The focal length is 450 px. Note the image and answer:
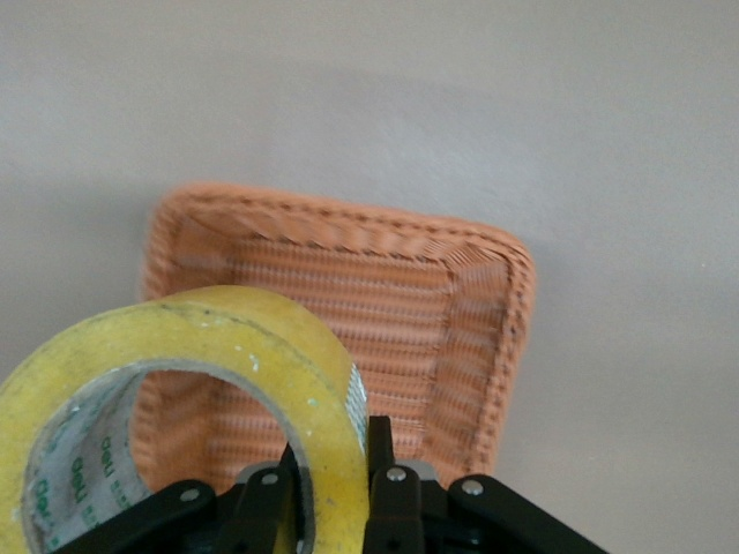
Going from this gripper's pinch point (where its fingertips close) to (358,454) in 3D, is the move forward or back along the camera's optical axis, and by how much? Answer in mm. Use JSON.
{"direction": "back", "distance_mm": 47}

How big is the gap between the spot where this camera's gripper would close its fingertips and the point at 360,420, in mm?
36

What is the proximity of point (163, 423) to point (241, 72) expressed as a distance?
0.251 m

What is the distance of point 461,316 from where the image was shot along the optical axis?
1.108 feet

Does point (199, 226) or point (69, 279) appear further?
point (69, 279)

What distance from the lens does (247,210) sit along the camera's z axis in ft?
0.942

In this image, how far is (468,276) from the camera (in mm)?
329

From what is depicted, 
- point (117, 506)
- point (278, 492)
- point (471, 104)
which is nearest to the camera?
point (278, 492)

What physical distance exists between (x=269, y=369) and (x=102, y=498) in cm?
8.4

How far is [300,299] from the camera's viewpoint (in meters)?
0.340

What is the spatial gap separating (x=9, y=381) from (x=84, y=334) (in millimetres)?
22

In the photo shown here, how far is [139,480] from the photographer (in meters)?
0.159

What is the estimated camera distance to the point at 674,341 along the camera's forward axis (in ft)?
1.197

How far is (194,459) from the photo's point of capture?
0.348m

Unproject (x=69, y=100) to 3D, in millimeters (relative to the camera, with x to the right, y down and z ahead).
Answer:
(-212, -125, 310)

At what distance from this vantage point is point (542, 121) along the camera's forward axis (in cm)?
33.0

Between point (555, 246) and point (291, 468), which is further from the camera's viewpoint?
point (555, 246)

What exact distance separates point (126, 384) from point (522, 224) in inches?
11.33

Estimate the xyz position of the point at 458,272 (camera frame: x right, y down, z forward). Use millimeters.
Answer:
(65, -4, 336)

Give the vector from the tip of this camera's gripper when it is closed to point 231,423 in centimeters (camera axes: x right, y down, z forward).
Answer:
(-10.1, 5.5, 19.0)

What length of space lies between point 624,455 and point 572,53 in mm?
329

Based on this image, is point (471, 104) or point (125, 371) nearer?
point (125, 371)

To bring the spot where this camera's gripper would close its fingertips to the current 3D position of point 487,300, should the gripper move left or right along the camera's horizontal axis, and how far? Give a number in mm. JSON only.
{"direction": "right", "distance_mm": 92}

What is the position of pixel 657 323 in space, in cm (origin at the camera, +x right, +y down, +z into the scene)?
(23.3, 3.7, 36.2)

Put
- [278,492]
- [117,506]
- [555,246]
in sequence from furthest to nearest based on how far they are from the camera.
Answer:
1. [555,246]
2. [117,506]
3. [278,492]

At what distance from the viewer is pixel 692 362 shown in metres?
0.369

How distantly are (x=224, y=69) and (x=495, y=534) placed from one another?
324mm
